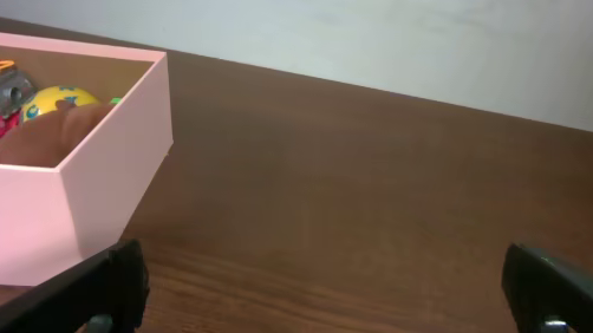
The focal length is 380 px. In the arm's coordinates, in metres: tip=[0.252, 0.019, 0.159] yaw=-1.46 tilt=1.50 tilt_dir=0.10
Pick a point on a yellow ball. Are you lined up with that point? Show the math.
Yellow ball: at (47, 97)
Going straight down, the gripper lands: below the image
Offset right in the image ≈ -0.239 m
Offset up in the image ≈ 0.236 m
Image right, in the arm's axes = (cos(yaw), sin(yaw)) = (cos(-1.46), sin(-1.46)) = (0.111, -0.994)
Image up, in the arm's axes = (-sin(yaw), cos(yaw)) = (0.994, 0.111)
Move = offset right * image right + offset up * image up = -0.239 * (0.111, -0.994) + 0.236 * (0.994, 0.111) = (0.208, 0.264) m
Target = tip + move = (0.252, 0.019) + (0.208, 0.264) = (0.460, 0.283) m
Length of the move = sqrt(0.208^2 + 0.264^2) = 0.336 m
Lined up (within 0.02 m)? 0.336 >= 0.02, so no
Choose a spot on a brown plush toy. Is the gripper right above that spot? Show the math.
Brown plush toy: at (38, 143)
Going straight down, the gripper lands: below the image
Offset right in the image ≈ -0.198 m
Offset up in the image ≈ 0.163 m
Image right, in the arm's axes = (cos(yaw), sin(yaw)) = (cos(-1.46), sin(-1.46)) = (0.111, -0.994)
Image up, in the arm's axes = (-sin(yaw), cos(yaw)) = (0.994, 0.111)
Move = offset right * image right + offset up * image up = -0.198 * (0.111, -0.994) + 0.163 * (0.994, 0.111) = (0.140, 0.215) m
Target = tip + move = (0.252, 0.019) + (0.140, 0.215) = (0.392, 0.234) m
Length of the move = sqrt(0.140^2 + 0.215^2) = 0.257 m
Lined up (within 0.02 m)? 0.257 >= 0.02, so no
